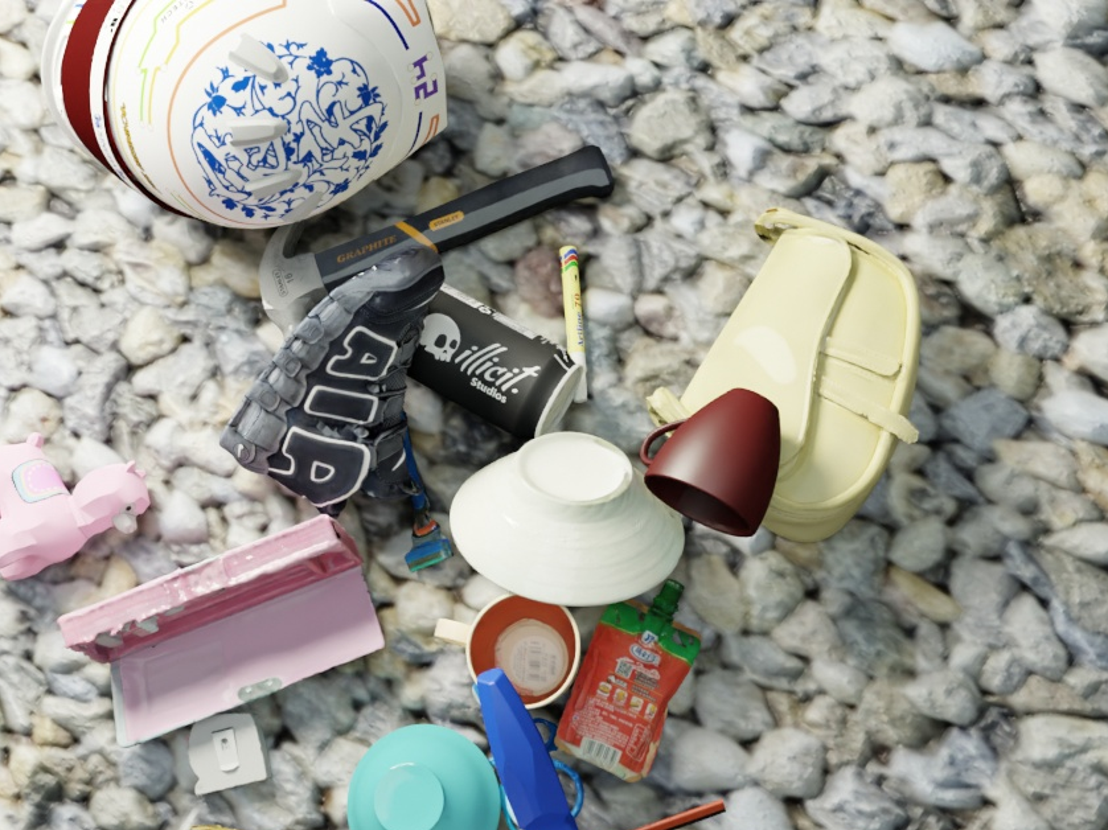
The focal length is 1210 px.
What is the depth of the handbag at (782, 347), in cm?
93.2
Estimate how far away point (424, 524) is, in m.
0.985
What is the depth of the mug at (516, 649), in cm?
91.3
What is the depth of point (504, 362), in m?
0.933
